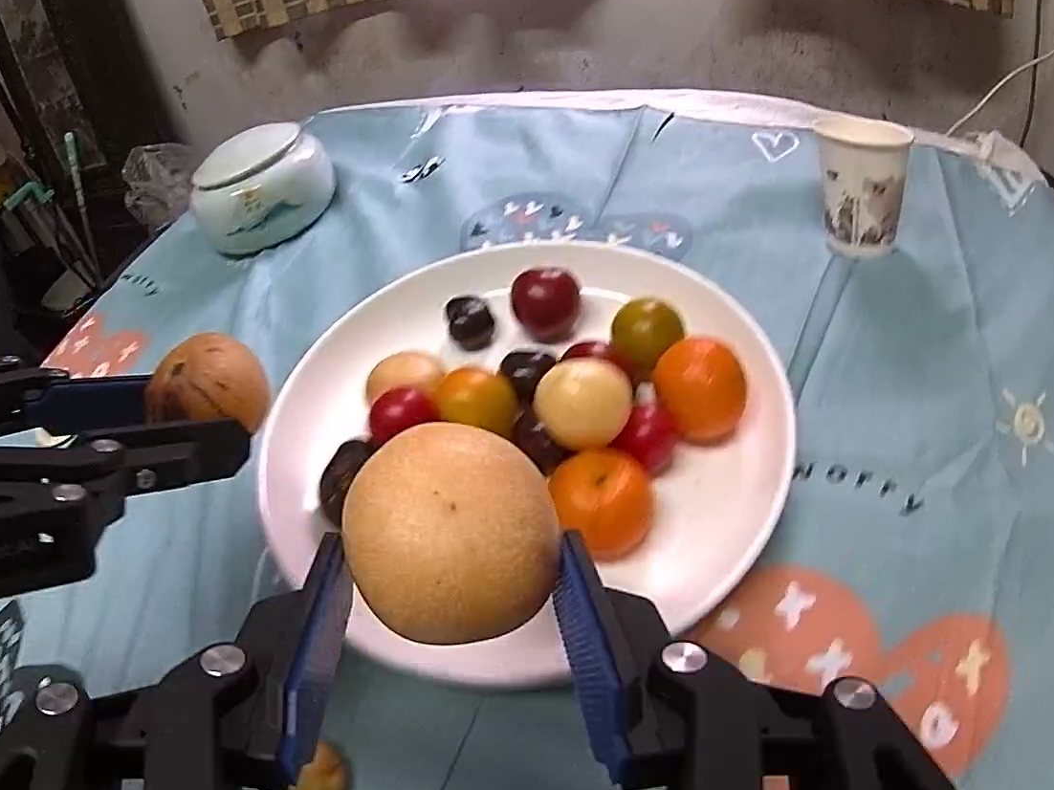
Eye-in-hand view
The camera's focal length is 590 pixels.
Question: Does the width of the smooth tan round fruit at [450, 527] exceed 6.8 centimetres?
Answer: no

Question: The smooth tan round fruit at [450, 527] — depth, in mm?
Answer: 100 millimetres

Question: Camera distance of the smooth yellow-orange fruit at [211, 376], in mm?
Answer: 164 millimetres

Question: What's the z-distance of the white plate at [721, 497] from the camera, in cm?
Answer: 23.5 centimetres

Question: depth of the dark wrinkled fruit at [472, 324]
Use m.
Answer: 0.327 metres

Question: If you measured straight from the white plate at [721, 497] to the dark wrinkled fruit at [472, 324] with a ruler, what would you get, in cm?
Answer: 16.4 centimetres

